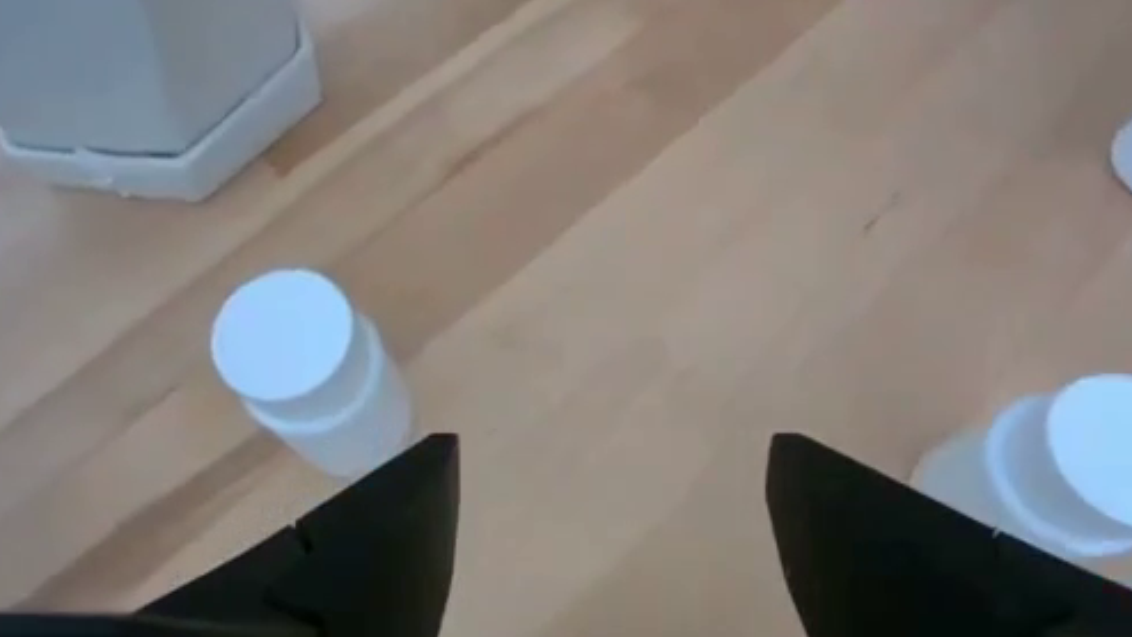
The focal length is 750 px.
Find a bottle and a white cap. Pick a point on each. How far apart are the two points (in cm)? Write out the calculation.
Bottle: pixel (1089, 473), depth ≈ 16.0 cm
White cap: pixel (283, 331), depth ≈ 17.6 cm
Difference in the image plane ≈ 18.3 cm
Depth difference = 17.6 - 16.0 = 1.6 cm
Total distance = √(difference in the image plane² + depth difference²) = √(18.3² + 1.6²) = 18.4 cm
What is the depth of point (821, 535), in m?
0.09
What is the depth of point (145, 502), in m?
0.23
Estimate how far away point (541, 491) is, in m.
0.23
